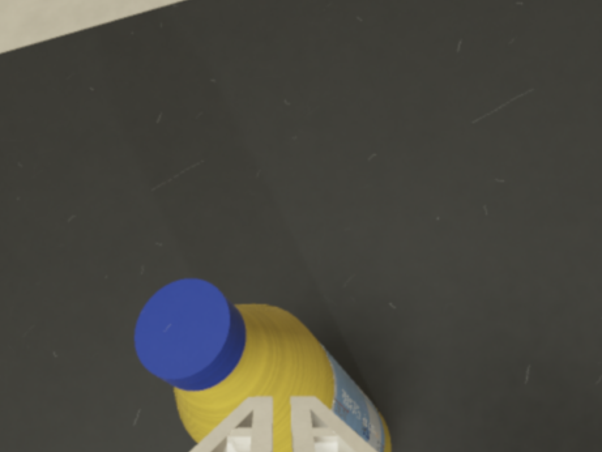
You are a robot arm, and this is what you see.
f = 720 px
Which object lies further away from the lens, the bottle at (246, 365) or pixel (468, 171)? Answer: pixel (468, 171)
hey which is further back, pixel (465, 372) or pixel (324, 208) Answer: pixel (324, 208)
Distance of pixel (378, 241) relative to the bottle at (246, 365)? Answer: 0.188 metres
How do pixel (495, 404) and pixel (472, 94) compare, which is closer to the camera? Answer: pixel (495, 404)
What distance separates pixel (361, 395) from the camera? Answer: 0.306 metres
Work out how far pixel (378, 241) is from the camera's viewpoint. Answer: 0.394 metres
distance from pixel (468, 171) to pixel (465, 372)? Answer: 0.110 metres
